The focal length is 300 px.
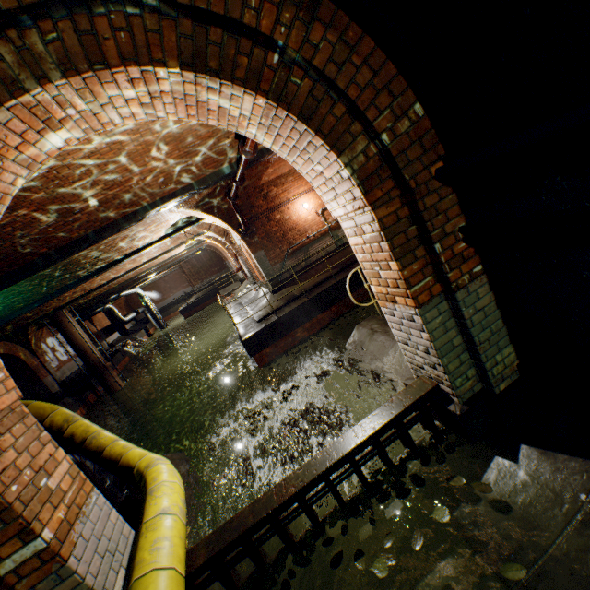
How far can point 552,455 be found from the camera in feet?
7.68

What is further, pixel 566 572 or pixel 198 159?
pixel 198 159

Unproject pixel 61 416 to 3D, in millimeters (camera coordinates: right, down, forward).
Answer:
(-3840, 1992, 4848)

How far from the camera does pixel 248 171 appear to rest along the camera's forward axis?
9820 millimetres

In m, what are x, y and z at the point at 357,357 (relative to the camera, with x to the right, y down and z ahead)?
(1.11, 1.11, 5.25)

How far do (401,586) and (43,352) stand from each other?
25106 mm

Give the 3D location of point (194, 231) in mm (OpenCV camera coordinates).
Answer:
(-5328, -3333, 15570)

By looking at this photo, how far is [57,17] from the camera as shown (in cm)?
167

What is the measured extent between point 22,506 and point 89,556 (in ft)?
2.15

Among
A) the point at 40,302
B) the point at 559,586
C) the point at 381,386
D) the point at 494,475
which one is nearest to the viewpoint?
the point at 559,586

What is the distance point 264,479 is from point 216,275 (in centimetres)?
3341

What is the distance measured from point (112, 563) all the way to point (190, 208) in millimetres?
9219

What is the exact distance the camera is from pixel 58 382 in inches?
764

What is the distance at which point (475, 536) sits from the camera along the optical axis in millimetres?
2266

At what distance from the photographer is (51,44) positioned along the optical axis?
5.55ft

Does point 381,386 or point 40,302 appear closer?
point 381,386

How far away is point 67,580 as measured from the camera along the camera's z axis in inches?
79.7

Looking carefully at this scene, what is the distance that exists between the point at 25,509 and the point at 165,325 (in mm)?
35622

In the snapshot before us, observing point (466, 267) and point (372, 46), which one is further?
point (466, 267)

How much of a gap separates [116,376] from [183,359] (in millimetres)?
15650

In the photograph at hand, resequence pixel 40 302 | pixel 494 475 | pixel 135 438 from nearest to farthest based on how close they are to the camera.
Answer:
pixel 494 475, pixel 40 302, pixel 135 438

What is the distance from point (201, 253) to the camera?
35.1m

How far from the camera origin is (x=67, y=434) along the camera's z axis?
464 cm
